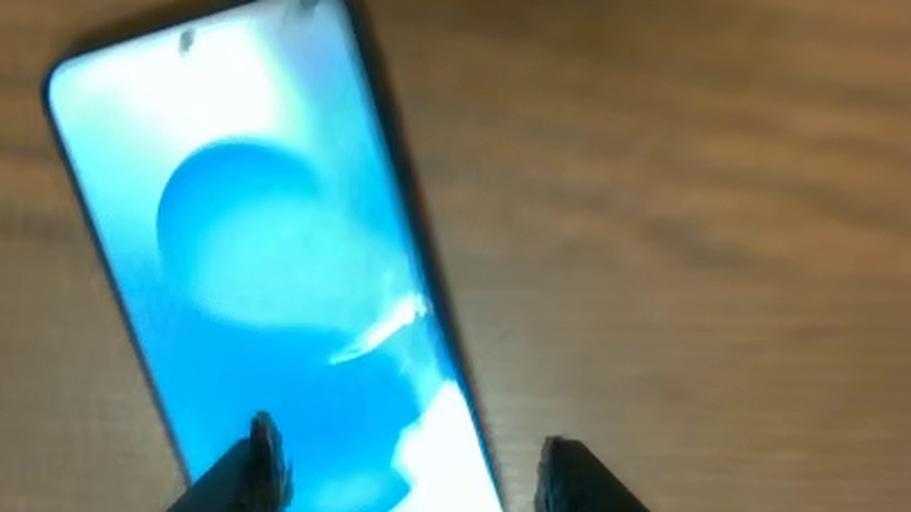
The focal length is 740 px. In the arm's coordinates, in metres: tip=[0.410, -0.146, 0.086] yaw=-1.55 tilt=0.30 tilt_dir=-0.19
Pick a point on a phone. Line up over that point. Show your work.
Phone: pixel (219, 109)
Going straight down, the gripper lands at: (388, 309)
Offset right in the image ≈ -0.038 m
Offset up in the image ≈ 0.047 m
Image right, in the arm's axes = (cos(yaw), sin(yaw)) = (cos(-1.55), sin(-1.55)) = (0.021, -1.000)
Image up, in the arm's axes = (-sin(yaw), cos(yaw)) = (1.000, 0.021)
Move = offset right * image right + offset up * image up = -0.038 * (0.021, -1.000) + 0.047 * (1.000, 0.021) = (0.046, 0.039) m
Goal = tip + move = (0.410, -0.146) + (0.046, 0.039) = (0.456, -0.107) m
Length of the move = sqrt(0.046^2 + 0.039^2) = 0.060 m
Lined up already (within 0.02 m)? 0.060 >= 0.02, so no
